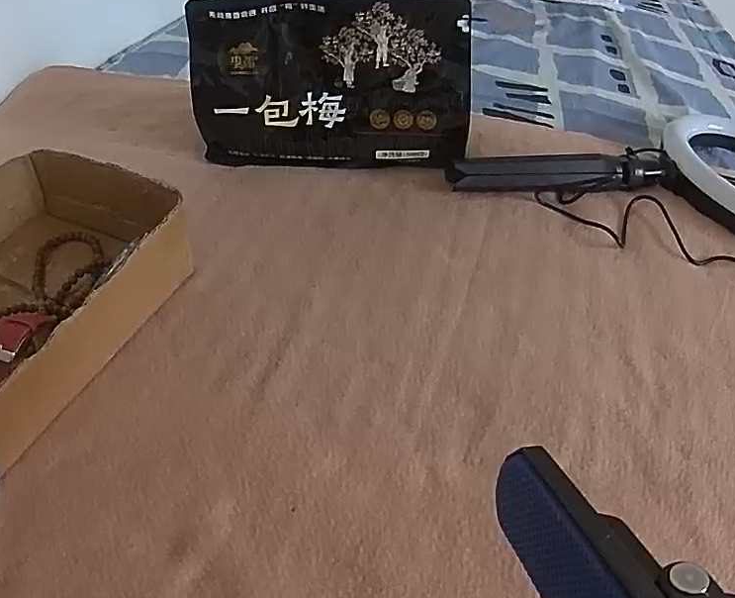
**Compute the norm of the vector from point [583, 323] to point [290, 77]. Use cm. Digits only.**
29.8

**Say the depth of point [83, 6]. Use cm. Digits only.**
69.0

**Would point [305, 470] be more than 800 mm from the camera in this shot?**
No

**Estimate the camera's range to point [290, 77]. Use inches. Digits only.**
18.8

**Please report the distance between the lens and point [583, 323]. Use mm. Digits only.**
395

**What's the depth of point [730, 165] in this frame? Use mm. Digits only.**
577

